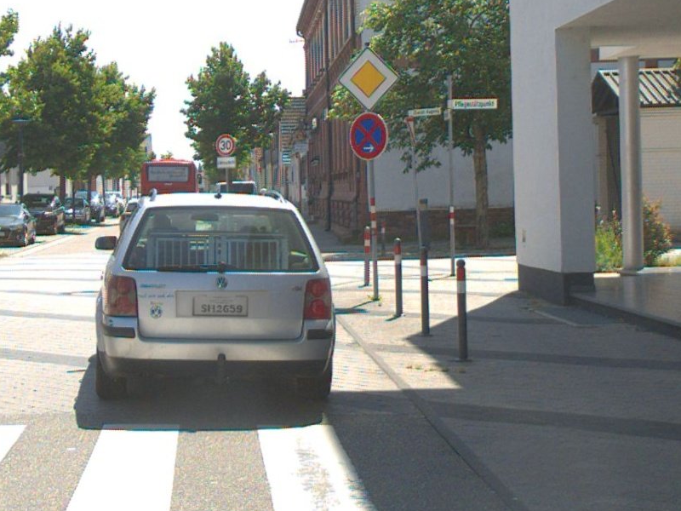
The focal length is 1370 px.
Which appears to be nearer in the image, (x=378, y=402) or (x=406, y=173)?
(x=378, y=402)

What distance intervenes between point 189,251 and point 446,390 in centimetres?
231

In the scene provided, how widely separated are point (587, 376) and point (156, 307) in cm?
364

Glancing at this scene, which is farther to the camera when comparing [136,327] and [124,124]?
[124,124]

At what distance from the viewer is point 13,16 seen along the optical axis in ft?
132

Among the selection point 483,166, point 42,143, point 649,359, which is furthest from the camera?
point 42,143

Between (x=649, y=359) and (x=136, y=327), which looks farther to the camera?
(x=649, y=359)

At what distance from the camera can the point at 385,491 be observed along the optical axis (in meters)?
7.04

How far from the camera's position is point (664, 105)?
33956 millimetres

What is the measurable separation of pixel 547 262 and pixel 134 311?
30.8 ft

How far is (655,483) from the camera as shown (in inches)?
277

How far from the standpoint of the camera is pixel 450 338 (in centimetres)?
1367

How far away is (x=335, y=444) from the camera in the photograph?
8331 millimetres

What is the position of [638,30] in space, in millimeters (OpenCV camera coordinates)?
(3726, -2703, 17598)

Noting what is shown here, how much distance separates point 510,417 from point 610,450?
1320 millimetres

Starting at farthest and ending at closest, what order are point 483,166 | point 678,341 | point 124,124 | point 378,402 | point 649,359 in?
1. point 124,124
2. point 483,166
3. point 678,341
4. point 649,359
5. point 378,402

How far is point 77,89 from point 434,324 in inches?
1971

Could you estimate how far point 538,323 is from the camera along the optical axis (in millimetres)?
14794

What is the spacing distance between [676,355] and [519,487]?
502 centimetres

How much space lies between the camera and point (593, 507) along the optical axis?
6.67 metres

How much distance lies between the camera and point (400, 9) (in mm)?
32859

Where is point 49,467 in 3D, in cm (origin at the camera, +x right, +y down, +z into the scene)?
(-159, 111, 747)

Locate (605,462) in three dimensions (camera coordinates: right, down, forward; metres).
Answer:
(1.40, 1.05, 7.53)
